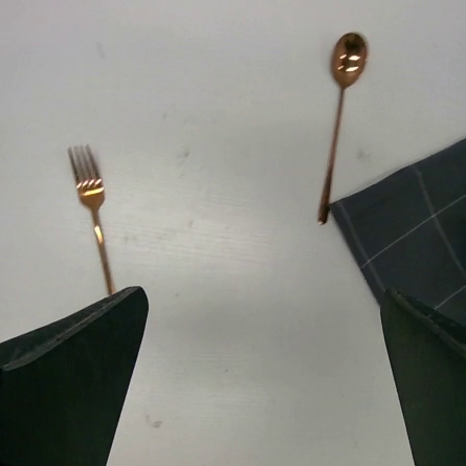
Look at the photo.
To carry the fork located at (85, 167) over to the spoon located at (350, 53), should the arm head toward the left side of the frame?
no
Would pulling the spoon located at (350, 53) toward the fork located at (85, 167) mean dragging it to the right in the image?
no
